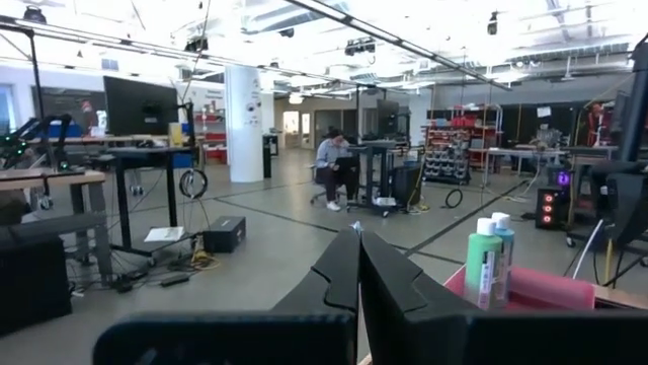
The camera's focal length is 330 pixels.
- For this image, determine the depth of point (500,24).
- About 4.97 m.
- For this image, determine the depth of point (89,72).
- About 5.08 m.
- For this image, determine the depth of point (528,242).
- About 3.18 m.
